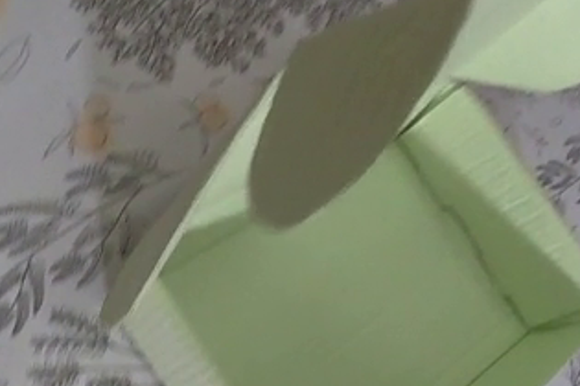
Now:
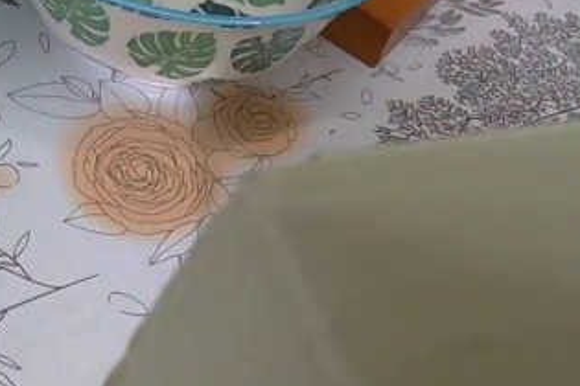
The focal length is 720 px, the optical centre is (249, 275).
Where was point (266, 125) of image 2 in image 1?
out of view
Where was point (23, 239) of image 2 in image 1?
out of view
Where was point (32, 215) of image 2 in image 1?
out of view
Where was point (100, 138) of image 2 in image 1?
out of view
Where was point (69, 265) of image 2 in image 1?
out of view
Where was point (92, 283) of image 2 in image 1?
out of view
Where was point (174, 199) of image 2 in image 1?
out of view
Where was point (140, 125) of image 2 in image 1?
out of view
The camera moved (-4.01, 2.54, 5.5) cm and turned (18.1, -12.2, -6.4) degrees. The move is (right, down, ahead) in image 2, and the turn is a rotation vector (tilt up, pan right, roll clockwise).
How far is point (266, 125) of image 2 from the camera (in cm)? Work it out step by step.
In image 1: out of view, so can't triangulate
Depth ≈ 22.4 cm
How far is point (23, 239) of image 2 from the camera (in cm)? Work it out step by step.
In image 1: out of view, so can't triangulate
Depth ≈ 18.2 cm
